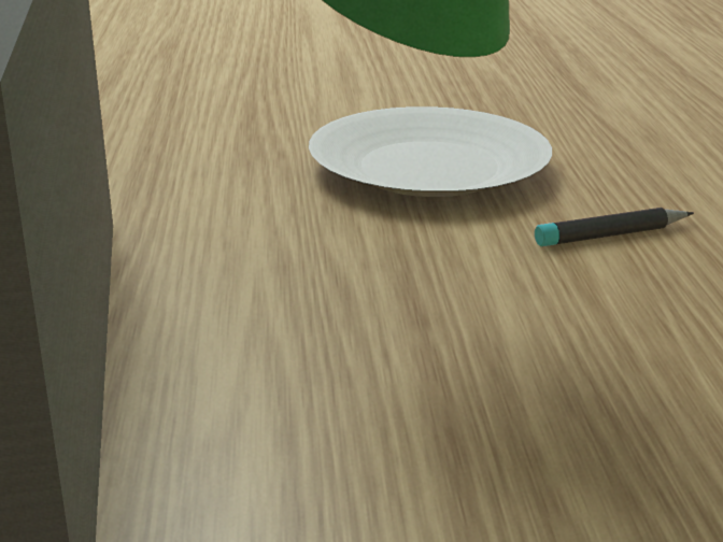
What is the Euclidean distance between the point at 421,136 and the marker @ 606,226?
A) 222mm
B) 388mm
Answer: A) 222mm
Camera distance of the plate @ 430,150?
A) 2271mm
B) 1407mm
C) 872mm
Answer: C) 872mm
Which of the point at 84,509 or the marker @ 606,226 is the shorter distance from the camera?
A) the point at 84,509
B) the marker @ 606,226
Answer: A) the point at 84,509
